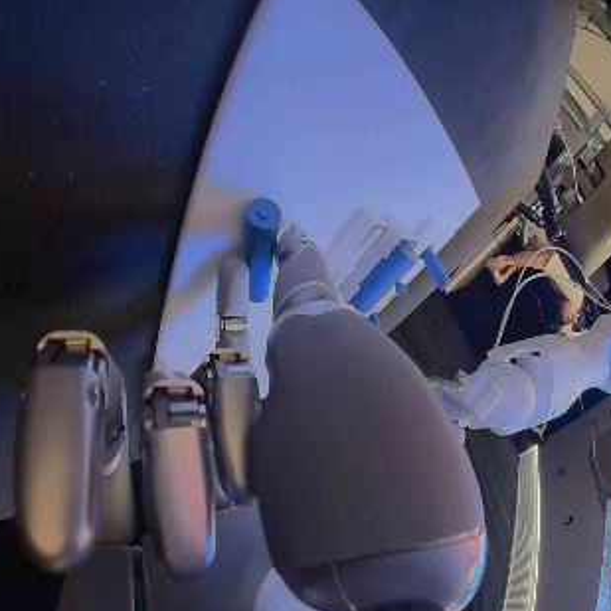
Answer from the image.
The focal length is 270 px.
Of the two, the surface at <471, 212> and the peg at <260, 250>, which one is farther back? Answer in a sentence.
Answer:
It would be the surface at <471, 212>.
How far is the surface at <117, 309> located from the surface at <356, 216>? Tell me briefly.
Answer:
Looks like 5.5in.
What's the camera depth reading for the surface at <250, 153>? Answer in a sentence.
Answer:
It's roughly 3.6in from the lens.
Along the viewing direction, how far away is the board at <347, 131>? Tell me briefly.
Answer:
About 4.3in from the camera.
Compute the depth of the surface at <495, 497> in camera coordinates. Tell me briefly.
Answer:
Estimated at 67.5in.
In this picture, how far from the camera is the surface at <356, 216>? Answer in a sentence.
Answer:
Its depth is about 6.5in.
